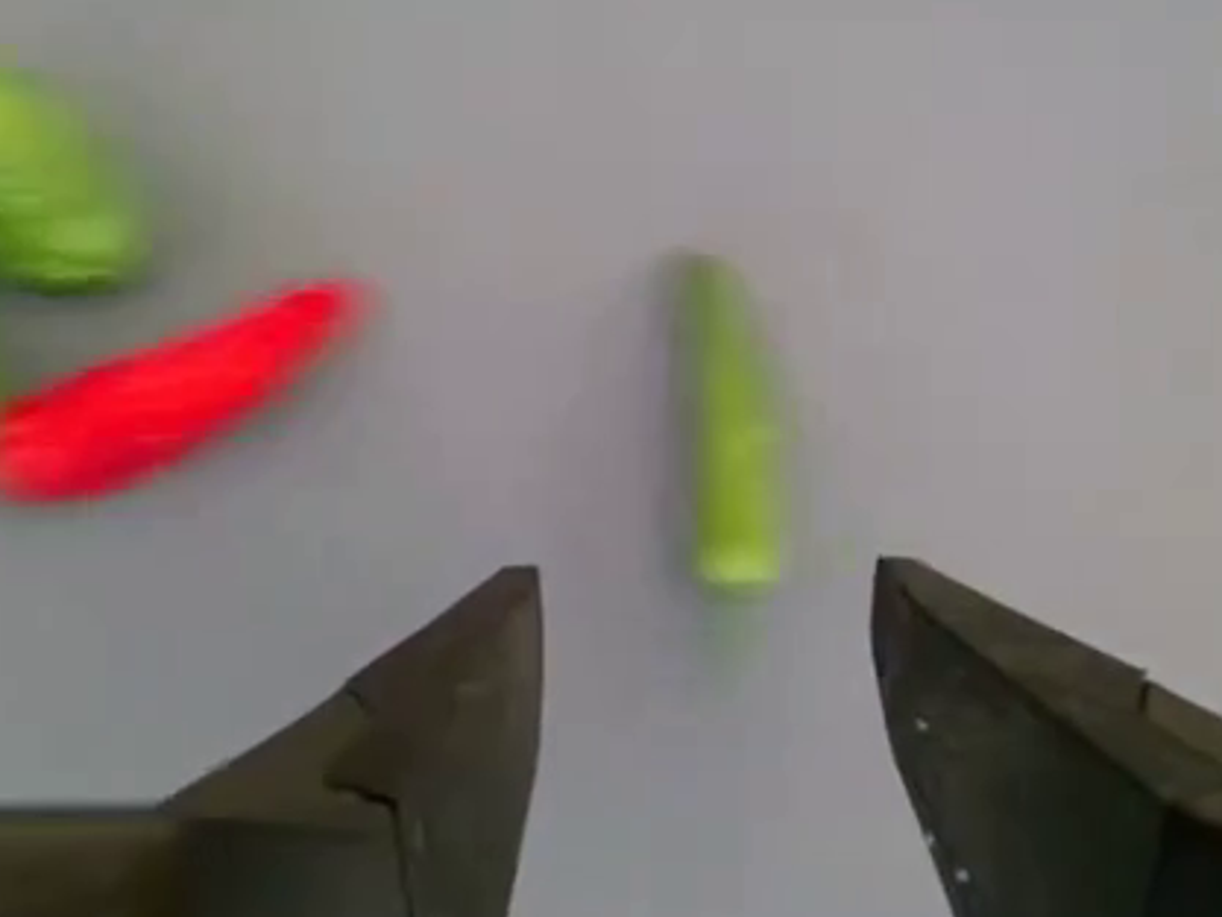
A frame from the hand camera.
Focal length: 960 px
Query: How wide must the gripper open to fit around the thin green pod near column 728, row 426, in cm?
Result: 1.5
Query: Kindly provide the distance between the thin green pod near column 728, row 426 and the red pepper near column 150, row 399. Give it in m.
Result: 0.090
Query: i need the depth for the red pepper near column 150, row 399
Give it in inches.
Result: 5.2
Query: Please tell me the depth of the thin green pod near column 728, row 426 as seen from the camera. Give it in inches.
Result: 6.4
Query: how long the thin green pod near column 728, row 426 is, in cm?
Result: 5.6
